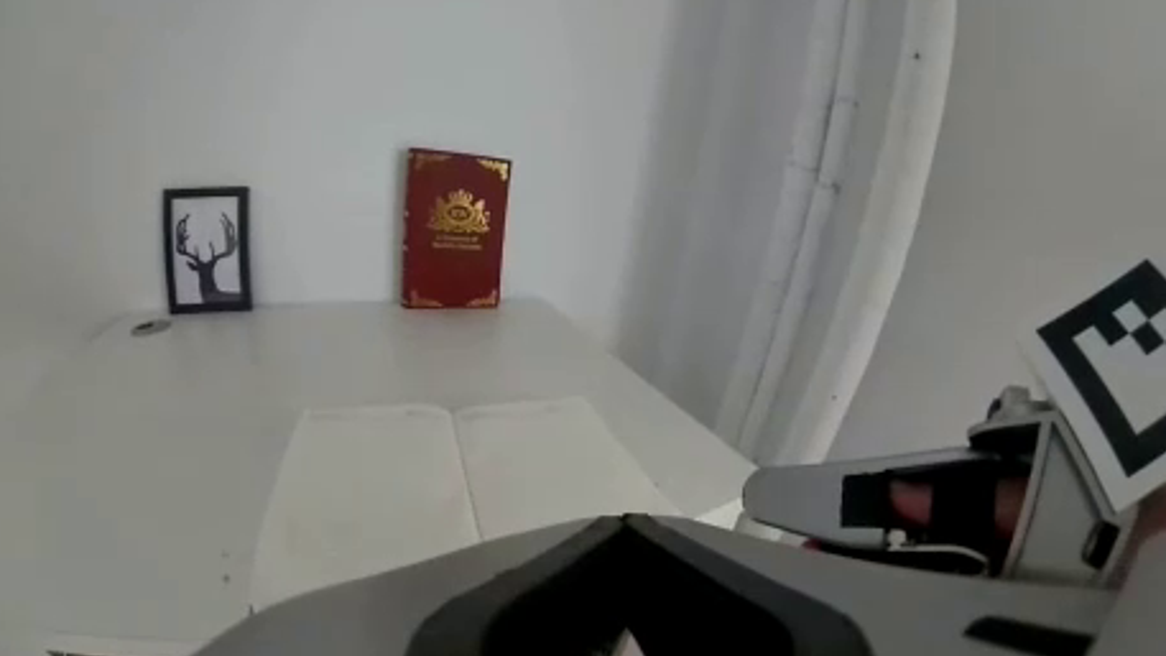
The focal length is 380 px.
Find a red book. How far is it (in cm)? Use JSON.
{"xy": [457, 197], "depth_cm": 60.8}
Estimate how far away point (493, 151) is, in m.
0.651
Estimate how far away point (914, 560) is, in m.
0.097
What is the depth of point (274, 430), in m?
0.278
